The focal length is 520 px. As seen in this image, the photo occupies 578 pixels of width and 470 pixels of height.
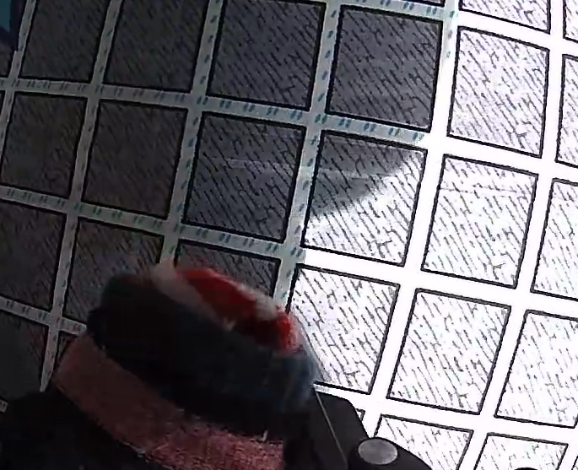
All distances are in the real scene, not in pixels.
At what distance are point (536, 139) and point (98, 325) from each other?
0.14 metres

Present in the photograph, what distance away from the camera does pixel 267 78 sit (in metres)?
0.17

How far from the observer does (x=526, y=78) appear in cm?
15.6

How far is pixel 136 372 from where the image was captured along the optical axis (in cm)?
7.7

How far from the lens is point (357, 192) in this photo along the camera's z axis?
16.4 cm

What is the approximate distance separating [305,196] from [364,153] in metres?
0.02

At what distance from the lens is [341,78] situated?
0.16m

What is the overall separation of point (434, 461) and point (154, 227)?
5.02 inches

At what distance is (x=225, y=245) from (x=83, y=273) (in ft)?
0.18

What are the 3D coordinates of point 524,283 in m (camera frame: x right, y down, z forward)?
(0.079, 0.016, 0.160)

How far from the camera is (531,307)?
16.0cm

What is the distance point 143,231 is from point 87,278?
28mm

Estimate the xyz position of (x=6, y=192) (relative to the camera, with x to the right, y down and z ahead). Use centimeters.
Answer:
(-10.8, -1.6, 17.8)

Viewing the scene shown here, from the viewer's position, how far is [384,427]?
167 millimetres

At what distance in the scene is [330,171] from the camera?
165mm

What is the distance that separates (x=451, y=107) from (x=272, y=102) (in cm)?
5.9

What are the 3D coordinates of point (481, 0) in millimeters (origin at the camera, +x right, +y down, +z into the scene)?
(69, -77, 156)

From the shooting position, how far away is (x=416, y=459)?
81 mm
